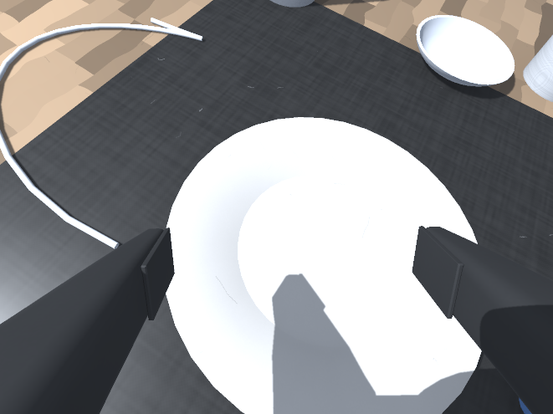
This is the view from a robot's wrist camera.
Relative to the gripper, is the plate at 315,273 on the left? Return a boolean.
False
Left or right: where is the spot at pixel 457,115 relative to the jaws?
The lateral correction needed for the spot at pixel 457,115 is to the right.
What is the lateral distance, with direction, from the gripper tips to the spot at pixel 243,18 (inches)?
The left/right displacement of the spot at pixel 243,18 relative to the tool tip is 1.1 inches left.
Find the left/right offset of the bowl at 463,51 relative to the tips of the gripper. Measure in inches.
To line the gripper up with the bowl at 463,51, it needs to move 6.9 inches right.
In gripper-forward terms, how far away is the plate at 315,273 from the tips (inches)?
Looking down the gripper's axis, the fingertips are behind the plate at 315,273 by 2.4 inches.
